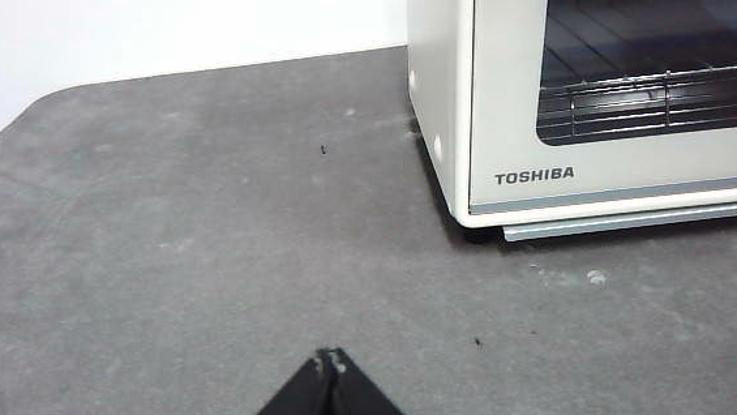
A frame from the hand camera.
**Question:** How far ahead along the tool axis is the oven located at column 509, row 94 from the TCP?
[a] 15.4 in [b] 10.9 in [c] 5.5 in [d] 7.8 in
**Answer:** d

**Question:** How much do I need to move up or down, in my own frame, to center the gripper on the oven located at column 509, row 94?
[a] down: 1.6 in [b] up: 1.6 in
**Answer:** b

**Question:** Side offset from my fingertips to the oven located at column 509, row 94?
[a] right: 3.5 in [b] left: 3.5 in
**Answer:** a

